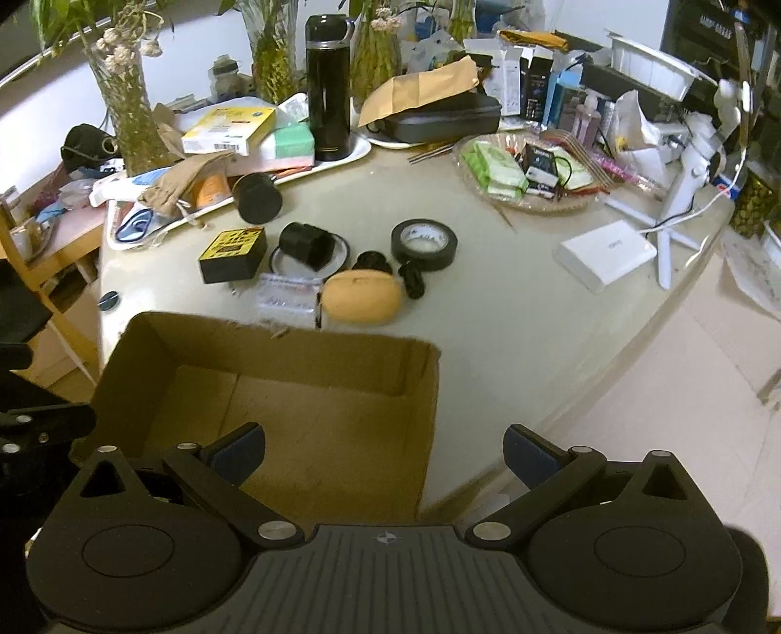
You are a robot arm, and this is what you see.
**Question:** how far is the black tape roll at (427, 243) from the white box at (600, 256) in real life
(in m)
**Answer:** 0.214 m

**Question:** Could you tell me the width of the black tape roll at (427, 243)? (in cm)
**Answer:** 7.1 cm

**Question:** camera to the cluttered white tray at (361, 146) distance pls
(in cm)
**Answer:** 54.2 cm

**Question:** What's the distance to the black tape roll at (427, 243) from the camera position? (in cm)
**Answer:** 41.0 cm

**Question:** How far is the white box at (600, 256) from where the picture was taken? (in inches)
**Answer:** 14.9 in

